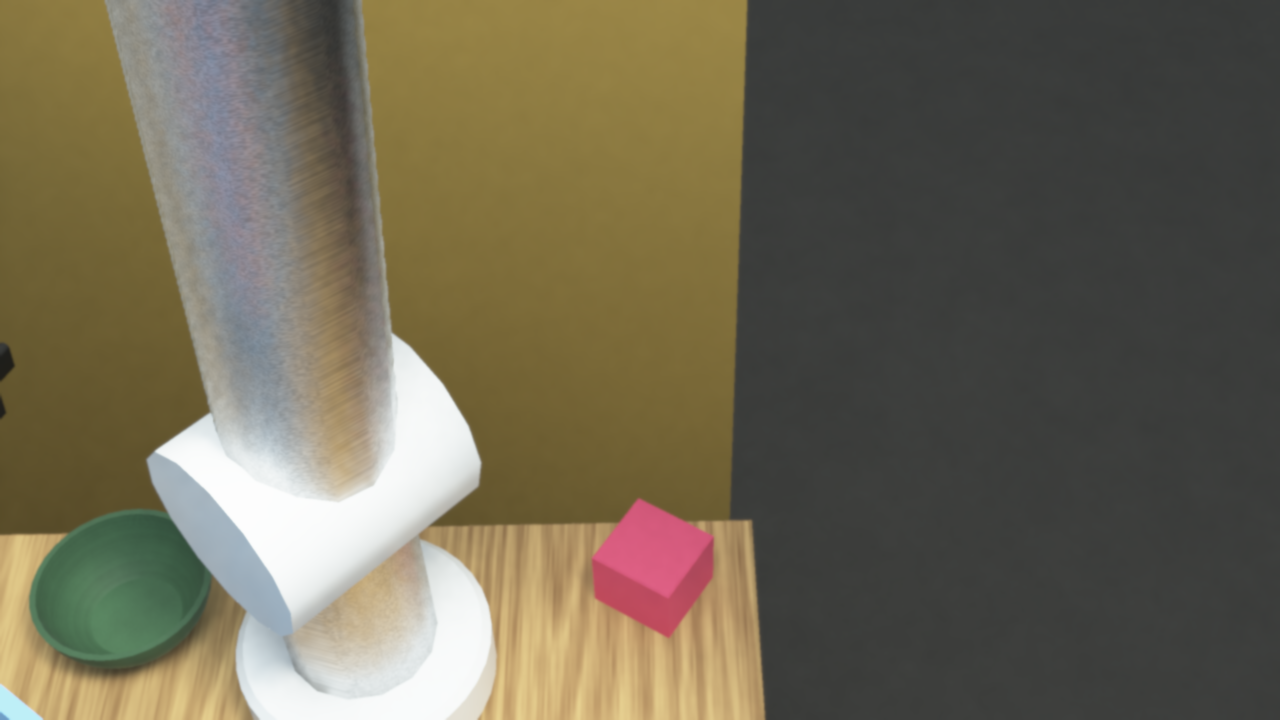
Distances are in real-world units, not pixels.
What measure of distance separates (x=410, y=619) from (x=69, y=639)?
0.613 feet

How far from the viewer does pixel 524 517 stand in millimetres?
1326

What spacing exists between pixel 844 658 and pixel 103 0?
111.4 centimetres

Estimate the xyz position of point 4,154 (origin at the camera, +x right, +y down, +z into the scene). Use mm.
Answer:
(-405, -131, 1025)

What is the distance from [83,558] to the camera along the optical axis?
0.794 metres

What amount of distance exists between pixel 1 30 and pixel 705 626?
0.550 metres

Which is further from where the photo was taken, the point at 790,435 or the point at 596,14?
the point at 790,435

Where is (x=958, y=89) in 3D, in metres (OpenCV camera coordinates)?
(0.472, -0.401, 2.385)

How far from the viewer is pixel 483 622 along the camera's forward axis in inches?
29.46

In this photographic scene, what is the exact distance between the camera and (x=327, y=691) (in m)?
0.722

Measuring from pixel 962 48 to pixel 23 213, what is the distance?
66.64 inches

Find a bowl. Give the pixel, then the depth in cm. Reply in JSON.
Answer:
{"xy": [119, 590], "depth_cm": 80.0}

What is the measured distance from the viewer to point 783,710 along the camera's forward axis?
171.5cm

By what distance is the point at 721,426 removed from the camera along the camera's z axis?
4.064 feet

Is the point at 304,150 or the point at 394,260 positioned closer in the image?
the point at 304,150

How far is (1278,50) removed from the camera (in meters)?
2.428

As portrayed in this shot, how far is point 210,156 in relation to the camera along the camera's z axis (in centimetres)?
45.5

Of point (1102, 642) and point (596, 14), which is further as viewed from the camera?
point (1102, 642)
